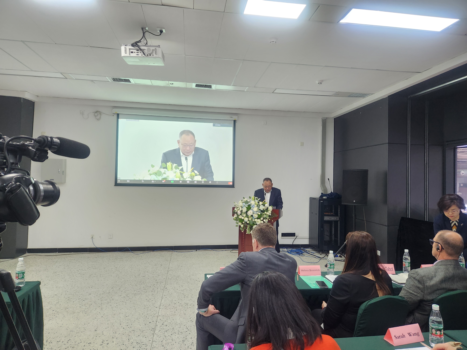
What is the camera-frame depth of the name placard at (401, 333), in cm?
177.0
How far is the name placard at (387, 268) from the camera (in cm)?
312.2
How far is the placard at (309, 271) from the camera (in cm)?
302.0
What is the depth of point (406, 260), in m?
3.119
